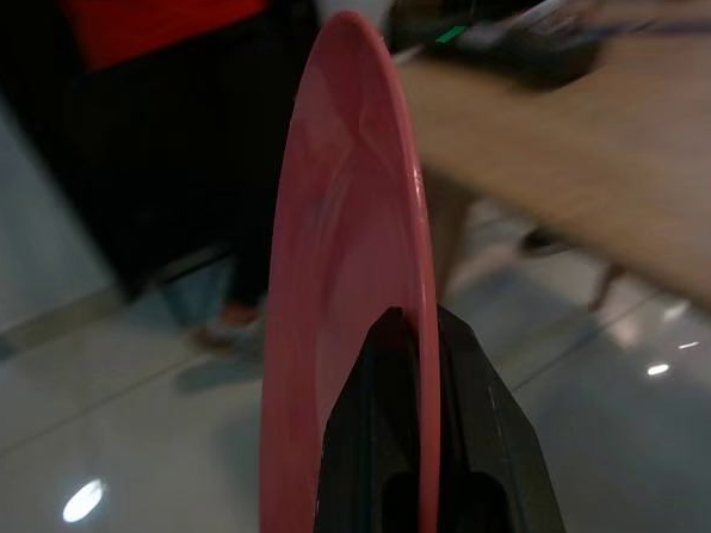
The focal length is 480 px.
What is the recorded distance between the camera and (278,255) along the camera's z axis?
0.215 meters

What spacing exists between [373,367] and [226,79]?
945 millimetres

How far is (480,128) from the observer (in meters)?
0.353

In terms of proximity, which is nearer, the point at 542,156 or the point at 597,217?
the point at 597,217

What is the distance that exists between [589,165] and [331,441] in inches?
10.73

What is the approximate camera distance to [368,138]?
0.139 metres

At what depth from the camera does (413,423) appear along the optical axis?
0.071 metres

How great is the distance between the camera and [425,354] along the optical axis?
7.1cm

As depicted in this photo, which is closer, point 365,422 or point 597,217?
point 365,422

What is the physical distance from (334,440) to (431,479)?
15mm

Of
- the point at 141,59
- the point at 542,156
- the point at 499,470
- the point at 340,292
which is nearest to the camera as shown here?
the point at 499,470

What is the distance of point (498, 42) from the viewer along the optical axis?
1.356ft

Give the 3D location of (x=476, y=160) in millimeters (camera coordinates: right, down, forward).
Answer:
(79, -70, 315)

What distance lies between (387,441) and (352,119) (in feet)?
0.348

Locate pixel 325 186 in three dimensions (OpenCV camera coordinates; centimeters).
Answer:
(-1.2, -3.0, 17.8)

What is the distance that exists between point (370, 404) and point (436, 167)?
264mm

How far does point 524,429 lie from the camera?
0.071m

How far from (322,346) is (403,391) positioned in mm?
114

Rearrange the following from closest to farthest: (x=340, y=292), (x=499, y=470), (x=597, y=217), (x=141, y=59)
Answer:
(x=499, y=470) < (x=340, y=292) < (x=597, y=217) < (x=141, y=59)

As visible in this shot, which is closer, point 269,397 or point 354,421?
point 354,421

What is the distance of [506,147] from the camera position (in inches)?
12.71

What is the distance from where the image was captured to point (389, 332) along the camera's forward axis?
0.294ft

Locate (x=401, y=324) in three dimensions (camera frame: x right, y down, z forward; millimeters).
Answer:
(9, 11, 92)
